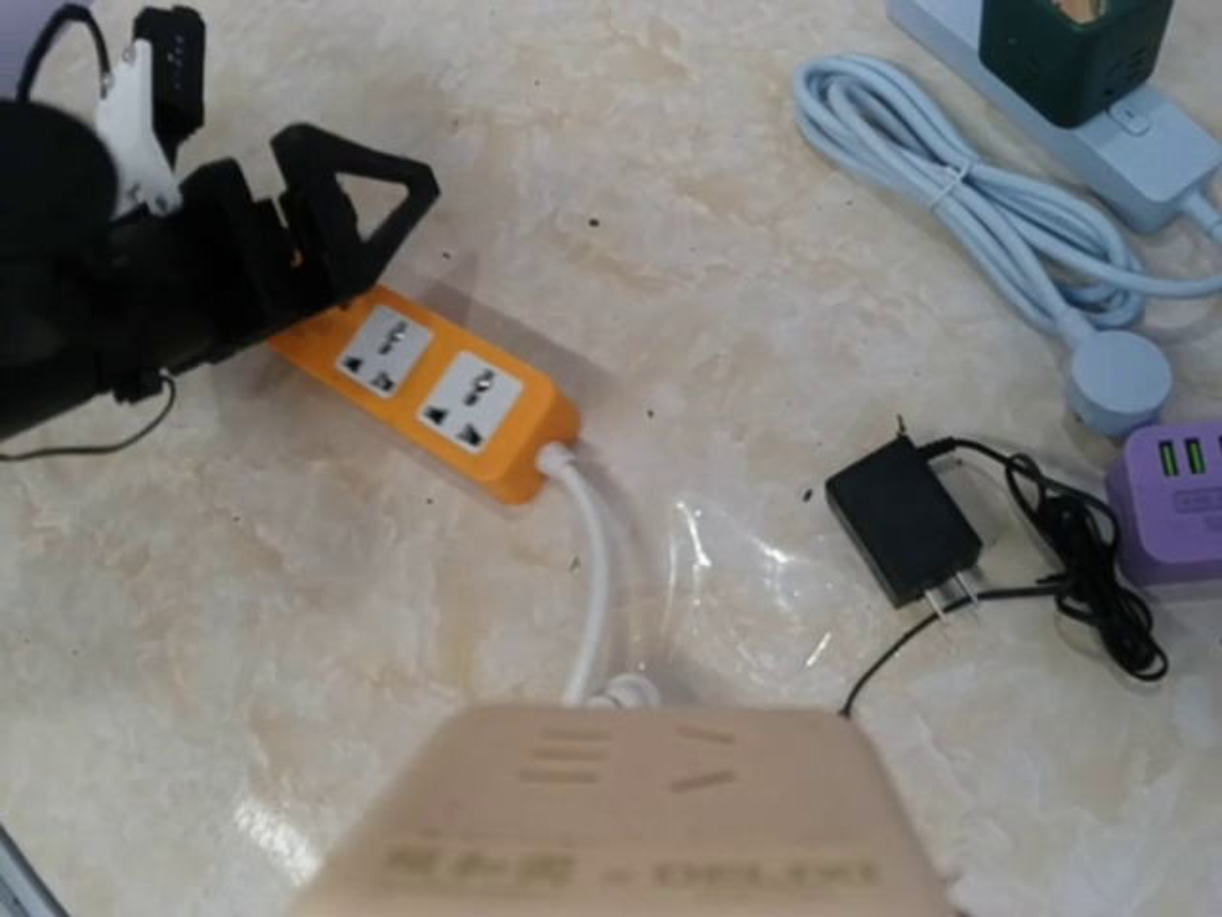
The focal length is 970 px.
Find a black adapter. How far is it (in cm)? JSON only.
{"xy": [898, 526], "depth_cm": 32.5}
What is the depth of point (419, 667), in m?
0.378
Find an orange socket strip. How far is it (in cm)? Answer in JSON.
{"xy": [428, 381], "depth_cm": 38.7}
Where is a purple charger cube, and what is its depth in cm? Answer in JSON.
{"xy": [1175, 497], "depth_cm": 29.7}
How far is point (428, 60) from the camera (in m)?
0.505
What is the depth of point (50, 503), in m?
0.462
